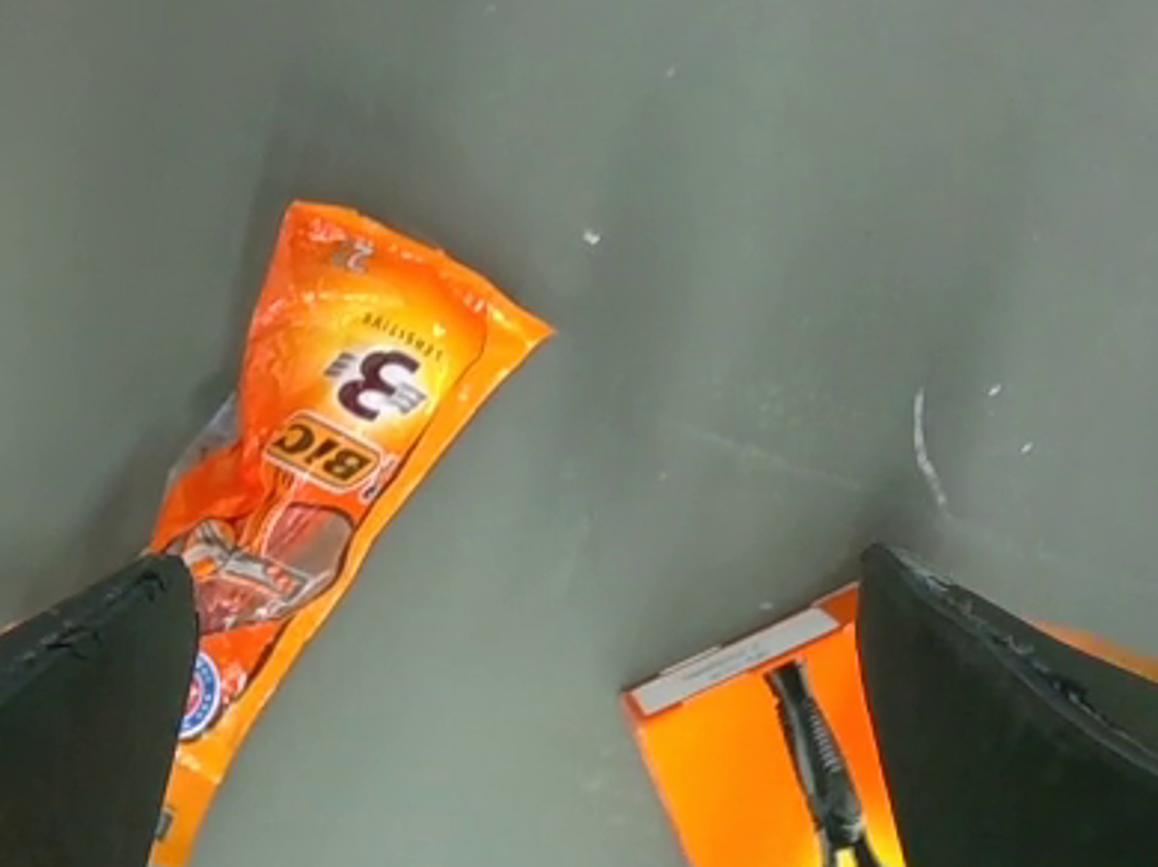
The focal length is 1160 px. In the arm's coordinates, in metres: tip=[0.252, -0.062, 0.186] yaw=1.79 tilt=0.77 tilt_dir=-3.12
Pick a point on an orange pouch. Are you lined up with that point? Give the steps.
Orange pouch: pixel (384, 342)
Spot straight below the gripper: (420, 441)
Offset right in the image ≈ -0.009 m
Offset up in the image ≈ 0.025 m
Image right, in the arm's axes = (cos(yaw), sin(yaw)) = (cos(1.79), sin(1.79)) = (-0.217, 0.976)
Image up, in the arm's axes = (-sin(yaw), cos(yaw)) = (-0.976, -0.217)
Move = offset right × image right + offset up × image up = -0.009 × (-0.217, 0.976) + 0.025 × (-0.976, -0.217) = (-0.022, -0.014) m
Goal = tip + move = (0.252, -0.062) + (-0.022, -0.014) = (0.230, -0.076) m
Length of the move = √((-0.022)² + (-0.014)²) = 0.026 m
Lined up (within 0.02 m)? 0.026 ≥ 0.02, so no
